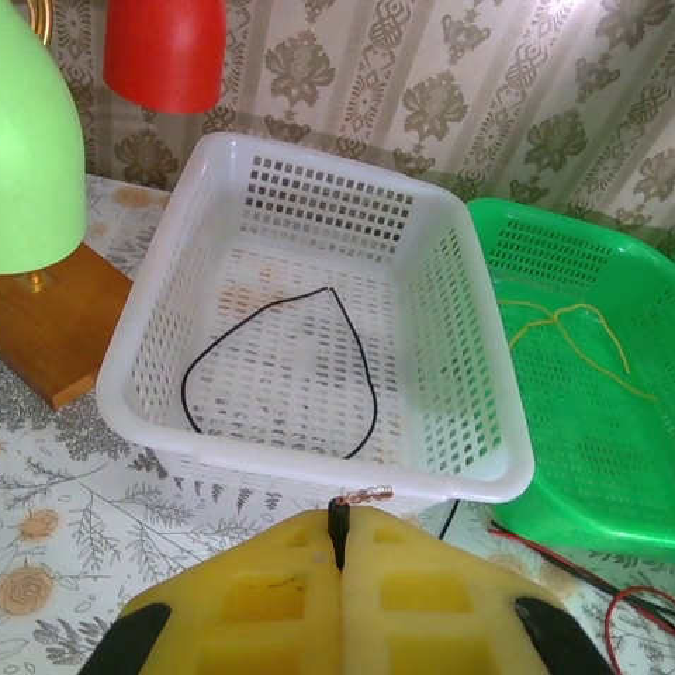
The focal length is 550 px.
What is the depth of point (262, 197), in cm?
54.7
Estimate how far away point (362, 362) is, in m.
0.498
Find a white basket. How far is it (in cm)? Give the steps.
Pixel: (155, 304)
Opposite edges: (140, 268), (518, 389)
Apparent size = √((518 − 140)² + (389 − 268)²) = 397 px
True size ≈ 27.0 cm
Depth = focal length × true size ÷ apparent size = 550 × 27.0 ÷ 397 = 37.4 cm
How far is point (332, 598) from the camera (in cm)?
6.4
